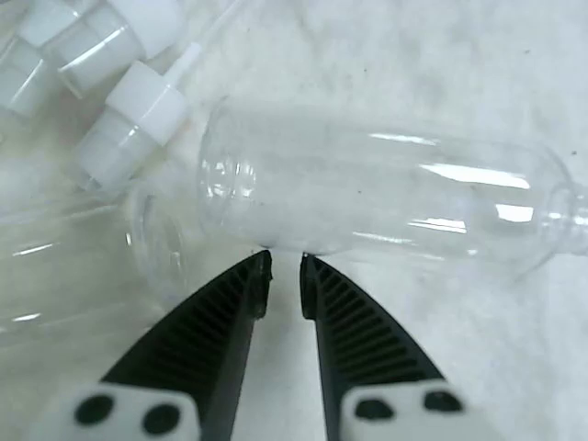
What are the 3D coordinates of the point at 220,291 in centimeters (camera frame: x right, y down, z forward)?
(-2.4, 2.0, 11.8)

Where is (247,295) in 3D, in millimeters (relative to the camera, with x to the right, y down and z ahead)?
(-16, 21, 118)

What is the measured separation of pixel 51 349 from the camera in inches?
6.39

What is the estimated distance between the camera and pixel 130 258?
6.52 inches

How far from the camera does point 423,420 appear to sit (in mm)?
72

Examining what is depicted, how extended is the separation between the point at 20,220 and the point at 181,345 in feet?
0.358

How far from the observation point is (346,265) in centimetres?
17.9

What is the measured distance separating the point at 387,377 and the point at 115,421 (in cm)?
5.2

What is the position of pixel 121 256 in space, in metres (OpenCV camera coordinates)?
(-0.072, 0.014, 0.166)

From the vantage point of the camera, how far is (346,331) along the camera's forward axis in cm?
10.3

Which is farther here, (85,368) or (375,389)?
(85,368)

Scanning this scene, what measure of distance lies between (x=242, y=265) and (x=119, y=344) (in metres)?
0.070

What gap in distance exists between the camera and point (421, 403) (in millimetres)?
76

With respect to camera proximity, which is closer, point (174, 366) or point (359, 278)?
point (174, 366)

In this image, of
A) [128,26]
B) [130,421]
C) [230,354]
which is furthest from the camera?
[128,26]

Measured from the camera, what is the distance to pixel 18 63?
0.148 m

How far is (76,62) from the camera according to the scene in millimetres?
152

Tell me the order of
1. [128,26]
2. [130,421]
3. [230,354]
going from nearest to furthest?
[130,421] < [230,354] < [128,26]

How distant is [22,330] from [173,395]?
11.7 cm

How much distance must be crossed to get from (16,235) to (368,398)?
14.9 cm

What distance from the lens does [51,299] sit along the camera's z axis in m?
0.160

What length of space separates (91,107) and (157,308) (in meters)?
0.088

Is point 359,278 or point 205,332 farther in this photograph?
point 359,278
